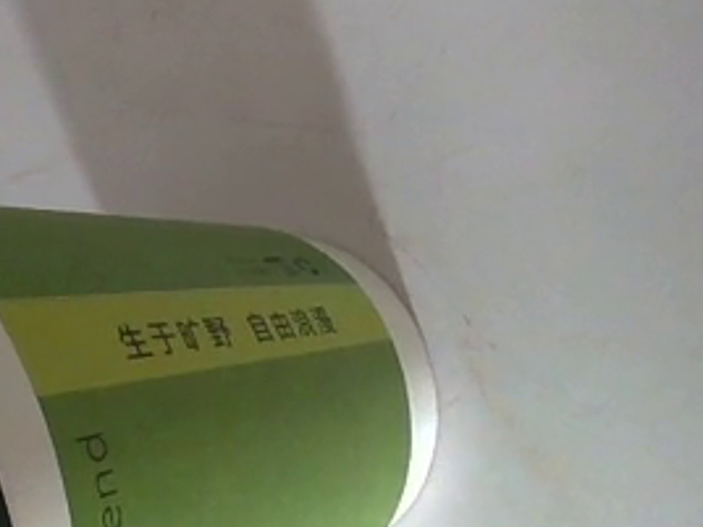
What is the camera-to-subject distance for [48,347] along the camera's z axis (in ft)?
0.350

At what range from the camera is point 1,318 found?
104mm

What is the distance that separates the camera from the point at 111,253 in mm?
131

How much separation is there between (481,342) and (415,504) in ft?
0.108

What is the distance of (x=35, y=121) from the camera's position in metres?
0.238

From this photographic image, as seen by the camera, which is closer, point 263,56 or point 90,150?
point 263,56

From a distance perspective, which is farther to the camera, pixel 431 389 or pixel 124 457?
pixel 431 389

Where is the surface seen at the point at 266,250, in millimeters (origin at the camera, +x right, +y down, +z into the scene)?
(-14, -2, 167)

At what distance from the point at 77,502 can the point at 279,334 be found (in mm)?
50

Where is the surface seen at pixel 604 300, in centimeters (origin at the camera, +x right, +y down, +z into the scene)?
(3.8, 0.6, 16.6)

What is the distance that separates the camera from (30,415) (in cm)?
10.0

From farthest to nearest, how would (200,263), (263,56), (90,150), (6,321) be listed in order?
(90,150) > (263,56) > (200,263) > (6,321)

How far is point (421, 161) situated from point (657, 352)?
49 mm

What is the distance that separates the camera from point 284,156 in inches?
7.77

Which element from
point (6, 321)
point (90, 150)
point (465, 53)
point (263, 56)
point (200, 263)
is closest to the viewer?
point (6, 321)

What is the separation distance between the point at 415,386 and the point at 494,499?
0.023 meters

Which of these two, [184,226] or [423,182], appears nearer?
[184,226]

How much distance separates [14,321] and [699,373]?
0.331ft

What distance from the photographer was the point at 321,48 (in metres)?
0.191

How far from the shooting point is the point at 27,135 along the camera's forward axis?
0.241 m

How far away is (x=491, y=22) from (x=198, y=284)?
2.68 inches

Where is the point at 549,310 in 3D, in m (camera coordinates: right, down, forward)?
(0.030, 0.008, 0.171)

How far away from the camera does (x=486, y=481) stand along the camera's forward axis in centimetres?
17.9
